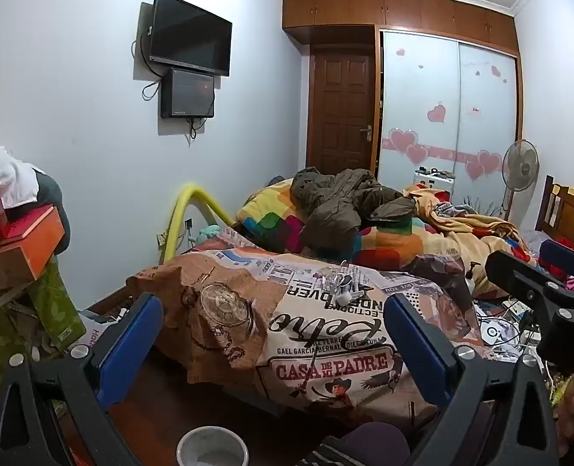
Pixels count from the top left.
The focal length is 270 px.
less depth (the patchwork quilt at (272, 214) vs the point at (201, 297)): point at (201, 297)
the point at (447, 144) depth (metres): 2.105
the point at (393, 419) z-depth (metres): 0.451
which nearer the point at (400, 361) or the point at (310, 308): point at (400, 361)
